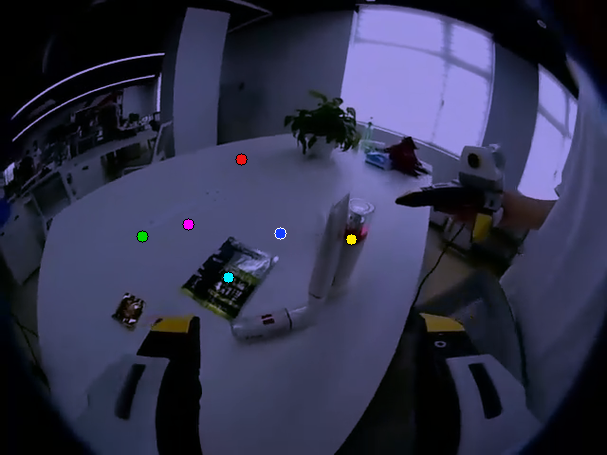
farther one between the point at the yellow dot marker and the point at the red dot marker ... the point at the red dot marker
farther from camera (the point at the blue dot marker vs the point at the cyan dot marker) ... the point at the blue dot marker
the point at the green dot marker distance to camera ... 14.6 inches
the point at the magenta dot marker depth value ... 17.2 inches
